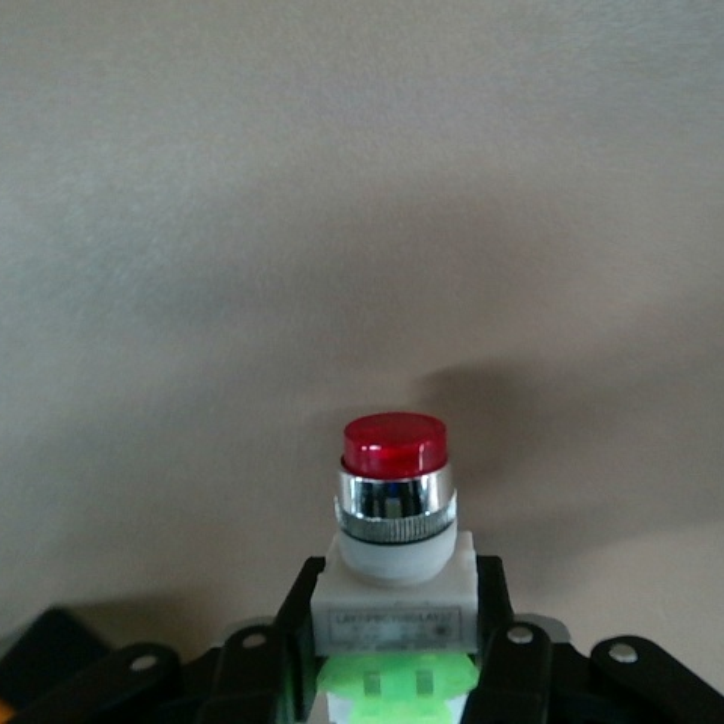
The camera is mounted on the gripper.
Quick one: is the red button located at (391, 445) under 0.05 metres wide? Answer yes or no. yes
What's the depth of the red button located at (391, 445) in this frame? 0.129 metres
